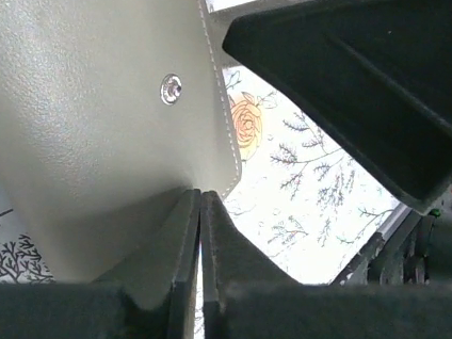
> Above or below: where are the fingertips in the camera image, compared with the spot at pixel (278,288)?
above
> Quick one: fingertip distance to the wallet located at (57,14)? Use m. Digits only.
0.074
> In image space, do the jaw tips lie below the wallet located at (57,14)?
yes
